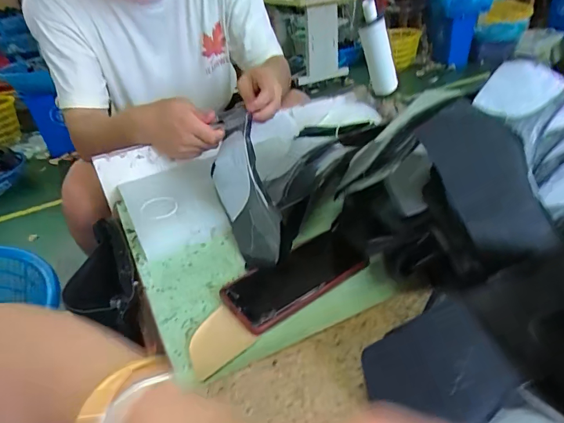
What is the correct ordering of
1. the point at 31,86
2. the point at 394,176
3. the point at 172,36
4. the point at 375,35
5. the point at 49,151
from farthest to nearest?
the point at 49,151 > the point at 31,86 > the point at 172,36 > the point at 375,35 > the point at 394,176

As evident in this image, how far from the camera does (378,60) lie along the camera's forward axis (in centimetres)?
75.0

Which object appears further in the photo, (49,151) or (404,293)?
(49,151)

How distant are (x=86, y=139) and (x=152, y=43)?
278 millimetres

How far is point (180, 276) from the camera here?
47.8 centimetres

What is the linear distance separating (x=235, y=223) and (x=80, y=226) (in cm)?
44.6

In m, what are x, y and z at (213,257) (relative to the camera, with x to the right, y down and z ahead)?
(-0.088, 0.059, 0.504)

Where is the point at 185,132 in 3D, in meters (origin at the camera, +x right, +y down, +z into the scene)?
(-0.145, -0.120, 0.597)

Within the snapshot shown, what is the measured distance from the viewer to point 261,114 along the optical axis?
1.991ft

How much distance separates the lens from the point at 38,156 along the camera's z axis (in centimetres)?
229.6

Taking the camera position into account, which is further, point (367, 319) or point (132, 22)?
point (132, 22)

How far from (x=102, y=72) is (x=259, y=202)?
47.9 cm

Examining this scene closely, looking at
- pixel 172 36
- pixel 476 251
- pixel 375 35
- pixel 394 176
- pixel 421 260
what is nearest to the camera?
pixel 476 251

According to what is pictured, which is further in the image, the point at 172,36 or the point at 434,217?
the point at 172,36

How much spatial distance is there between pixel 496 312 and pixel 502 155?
155 millimetres

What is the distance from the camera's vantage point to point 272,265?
0.452 metres

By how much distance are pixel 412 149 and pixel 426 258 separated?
138 mm

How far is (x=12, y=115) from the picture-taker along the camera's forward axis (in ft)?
7.792

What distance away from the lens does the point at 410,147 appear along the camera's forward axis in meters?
0.465

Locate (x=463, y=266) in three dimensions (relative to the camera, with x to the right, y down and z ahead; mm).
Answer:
(161, 49, 350)

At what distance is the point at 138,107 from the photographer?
1.979ft

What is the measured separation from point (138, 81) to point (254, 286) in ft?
2.293

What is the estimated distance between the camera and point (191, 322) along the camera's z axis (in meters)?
0.417
